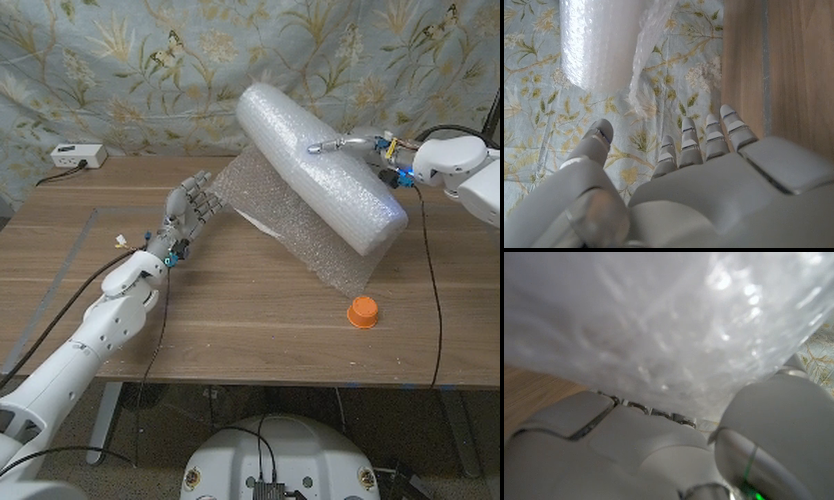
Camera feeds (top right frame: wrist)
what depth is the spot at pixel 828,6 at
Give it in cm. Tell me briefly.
That's 15.5cm.
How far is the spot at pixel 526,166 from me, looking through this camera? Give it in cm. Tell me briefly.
Depth: 47.5cm.
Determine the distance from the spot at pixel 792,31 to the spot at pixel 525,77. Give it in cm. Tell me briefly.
They're about 71.9cm apart.
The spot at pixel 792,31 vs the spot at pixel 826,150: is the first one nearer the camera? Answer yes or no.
No.
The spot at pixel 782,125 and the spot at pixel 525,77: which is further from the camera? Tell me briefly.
The spot at pixel 525,77, it's more distant.
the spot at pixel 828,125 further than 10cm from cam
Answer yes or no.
Yes.
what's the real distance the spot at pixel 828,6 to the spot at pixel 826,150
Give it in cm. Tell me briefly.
Best guess: 11.2cm.
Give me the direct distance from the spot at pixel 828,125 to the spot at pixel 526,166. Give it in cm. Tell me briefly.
Around 62.9cm, point to point.
